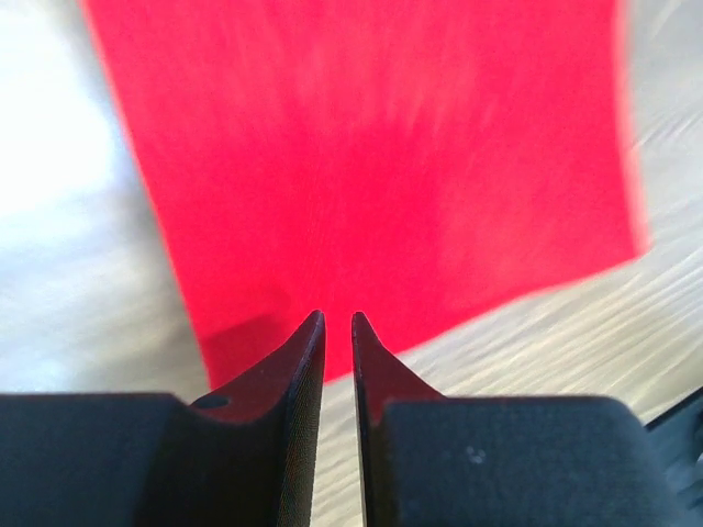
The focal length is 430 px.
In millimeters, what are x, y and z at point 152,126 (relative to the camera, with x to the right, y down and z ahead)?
(-72, -51, 152)

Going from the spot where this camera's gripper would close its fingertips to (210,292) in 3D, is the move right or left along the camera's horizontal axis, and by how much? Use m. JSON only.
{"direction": "left", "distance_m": 0.050}

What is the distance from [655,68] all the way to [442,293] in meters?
0.20

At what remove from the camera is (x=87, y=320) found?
0.509 feet

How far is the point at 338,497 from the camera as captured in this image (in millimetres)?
209

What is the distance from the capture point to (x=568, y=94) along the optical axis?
8.92 inches

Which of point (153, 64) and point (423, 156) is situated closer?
point (153, 64)

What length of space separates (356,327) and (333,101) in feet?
0.32

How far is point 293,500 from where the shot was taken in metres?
0.08

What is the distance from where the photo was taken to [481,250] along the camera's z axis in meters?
0.22

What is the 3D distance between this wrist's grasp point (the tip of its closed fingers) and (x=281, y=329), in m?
0.04

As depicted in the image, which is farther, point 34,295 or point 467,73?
point 467,73

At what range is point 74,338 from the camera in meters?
0.15

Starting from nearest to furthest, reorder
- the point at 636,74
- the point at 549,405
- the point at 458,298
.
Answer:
the point at 549,405, the point at 458,298, the point at 636,74

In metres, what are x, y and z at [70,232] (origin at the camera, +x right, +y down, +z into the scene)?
(-0.099, -0.013, 0.149)

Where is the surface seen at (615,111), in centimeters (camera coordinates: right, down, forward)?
(15.1, -9.1, 24.7)

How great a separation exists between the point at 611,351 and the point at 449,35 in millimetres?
219

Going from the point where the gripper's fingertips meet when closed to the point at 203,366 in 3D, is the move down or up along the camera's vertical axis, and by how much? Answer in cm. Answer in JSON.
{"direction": "down", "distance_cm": 2.1}

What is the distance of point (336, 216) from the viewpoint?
184mm

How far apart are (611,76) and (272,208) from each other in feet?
0.68

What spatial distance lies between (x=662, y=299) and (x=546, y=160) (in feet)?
0.49

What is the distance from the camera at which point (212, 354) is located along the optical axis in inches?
6.80

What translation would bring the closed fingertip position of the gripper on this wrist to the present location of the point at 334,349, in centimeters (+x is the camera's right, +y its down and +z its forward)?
(-0.3, 1.8, 4.4)

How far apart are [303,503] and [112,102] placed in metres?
0.14

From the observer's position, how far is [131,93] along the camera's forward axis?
0.15m

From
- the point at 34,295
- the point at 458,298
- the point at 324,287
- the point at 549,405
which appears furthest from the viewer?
the point at 458,298

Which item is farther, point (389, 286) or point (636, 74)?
point (636, 74)
